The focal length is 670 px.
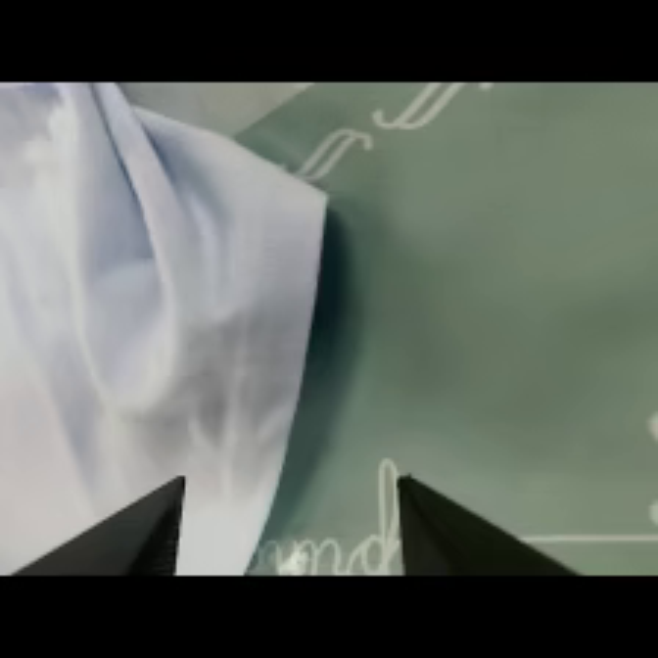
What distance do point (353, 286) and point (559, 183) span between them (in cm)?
6.7

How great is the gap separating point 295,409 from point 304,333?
2.9 centimetres

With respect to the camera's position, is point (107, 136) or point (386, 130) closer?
point (386, 130)

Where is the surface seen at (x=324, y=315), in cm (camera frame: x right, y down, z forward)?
(1.2, -1.6, 21.6)

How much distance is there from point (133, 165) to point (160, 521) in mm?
139

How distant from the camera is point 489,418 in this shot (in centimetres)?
18.5

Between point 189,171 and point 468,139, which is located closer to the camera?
point 468,139

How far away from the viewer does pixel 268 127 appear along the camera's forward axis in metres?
0.208

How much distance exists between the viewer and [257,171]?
0.211m

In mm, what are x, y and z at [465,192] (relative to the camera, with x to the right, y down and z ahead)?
(46, -44, 171)

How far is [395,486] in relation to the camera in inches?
8.49

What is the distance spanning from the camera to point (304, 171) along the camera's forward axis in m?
0.204

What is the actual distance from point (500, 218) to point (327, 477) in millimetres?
110

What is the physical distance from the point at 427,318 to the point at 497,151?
0.159ft

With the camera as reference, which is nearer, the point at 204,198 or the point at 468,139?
the point at 468,139

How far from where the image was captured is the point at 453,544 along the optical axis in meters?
0.150

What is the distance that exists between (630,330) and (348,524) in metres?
0.118

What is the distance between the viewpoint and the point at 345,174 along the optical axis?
0.194 metres

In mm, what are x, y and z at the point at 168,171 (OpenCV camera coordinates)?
(-41, -69, 239)

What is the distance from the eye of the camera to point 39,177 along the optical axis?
291mm

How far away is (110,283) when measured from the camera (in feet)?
0.912
